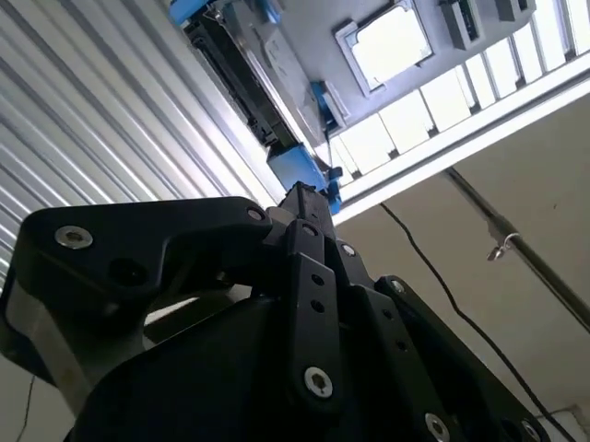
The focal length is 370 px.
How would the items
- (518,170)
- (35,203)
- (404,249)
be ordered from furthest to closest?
(404,249) > (518,170) > (35,203)

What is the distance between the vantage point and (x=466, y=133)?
1.089ft

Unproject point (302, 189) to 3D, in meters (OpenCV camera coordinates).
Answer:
(0.004, -0.012, 0.153)

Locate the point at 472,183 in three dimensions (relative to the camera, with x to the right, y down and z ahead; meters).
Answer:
(0.618, -0.121, 1.255)

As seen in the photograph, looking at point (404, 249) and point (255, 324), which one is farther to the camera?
point (404, 249)

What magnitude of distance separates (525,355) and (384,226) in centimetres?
103.5

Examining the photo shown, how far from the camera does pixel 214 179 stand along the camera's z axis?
0.352 meters

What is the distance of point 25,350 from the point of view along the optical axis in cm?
7.5

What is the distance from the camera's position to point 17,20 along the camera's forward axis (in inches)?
10.92

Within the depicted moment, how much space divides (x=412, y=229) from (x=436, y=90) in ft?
3.622

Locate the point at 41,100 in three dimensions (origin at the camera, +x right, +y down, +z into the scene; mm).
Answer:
(-216, -101, 310)

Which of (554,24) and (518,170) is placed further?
(518,170)

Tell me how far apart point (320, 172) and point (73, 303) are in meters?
0.130

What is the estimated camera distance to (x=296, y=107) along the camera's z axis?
18.7 centimetres

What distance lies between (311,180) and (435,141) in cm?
20.6

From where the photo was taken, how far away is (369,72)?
283 millimetres

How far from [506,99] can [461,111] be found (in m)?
0.039

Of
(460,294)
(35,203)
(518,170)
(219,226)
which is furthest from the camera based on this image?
(460,294)

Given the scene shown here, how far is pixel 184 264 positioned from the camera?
0.095 m

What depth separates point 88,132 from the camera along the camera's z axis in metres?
0.325

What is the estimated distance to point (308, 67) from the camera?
0.293m

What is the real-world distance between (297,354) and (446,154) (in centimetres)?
31.8

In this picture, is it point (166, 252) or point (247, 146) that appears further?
point (247, 146)
